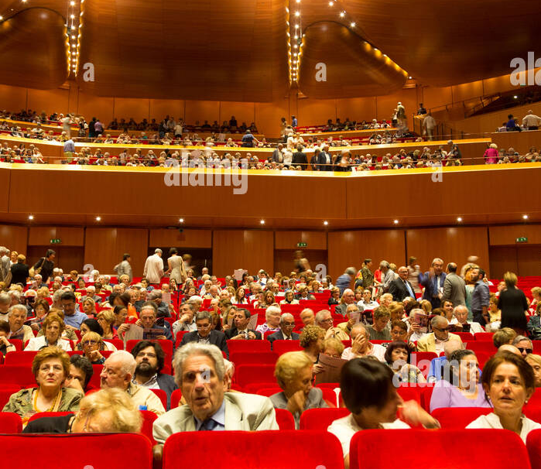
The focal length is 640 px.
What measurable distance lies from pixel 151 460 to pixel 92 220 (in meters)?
14.0

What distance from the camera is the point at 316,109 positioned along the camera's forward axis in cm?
2495

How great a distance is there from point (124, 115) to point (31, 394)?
2132 cm

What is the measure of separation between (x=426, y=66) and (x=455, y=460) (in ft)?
66.7

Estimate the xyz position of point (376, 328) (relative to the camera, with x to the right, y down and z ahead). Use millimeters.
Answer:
(873, 784, 5528)

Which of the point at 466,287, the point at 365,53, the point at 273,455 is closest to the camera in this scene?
the point at 273,455

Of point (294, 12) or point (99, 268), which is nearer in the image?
point (99, 268)

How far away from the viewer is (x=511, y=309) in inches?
239

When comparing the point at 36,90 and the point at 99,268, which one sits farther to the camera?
the point at 36,90

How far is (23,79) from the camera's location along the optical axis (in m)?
21.8

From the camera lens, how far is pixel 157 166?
15147 millimetres

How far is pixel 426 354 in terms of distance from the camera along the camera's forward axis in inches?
212

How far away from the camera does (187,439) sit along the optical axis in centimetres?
202

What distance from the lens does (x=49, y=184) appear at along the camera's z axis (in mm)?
14377

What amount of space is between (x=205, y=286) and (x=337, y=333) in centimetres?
487

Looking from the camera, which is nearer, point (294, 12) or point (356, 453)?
point (356, 453)

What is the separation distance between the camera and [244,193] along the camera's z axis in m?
15.2

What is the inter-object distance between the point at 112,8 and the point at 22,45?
396 cm

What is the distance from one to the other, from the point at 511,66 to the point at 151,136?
1146 cm

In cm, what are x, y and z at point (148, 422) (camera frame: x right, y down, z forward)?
(-56, 85, 291)

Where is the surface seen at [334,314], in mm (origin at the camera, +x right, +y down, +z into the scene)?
(761, 969, 7960)

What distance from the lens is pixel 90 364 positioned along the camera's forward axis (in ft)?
11.9

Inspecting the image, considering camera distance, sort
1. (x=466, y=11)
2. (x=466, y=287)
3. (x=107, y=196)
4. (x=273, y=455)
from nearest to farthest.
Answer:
(x=273, y=455), (x=466, y=287), (x=107, y=196), (x=466, y=11)
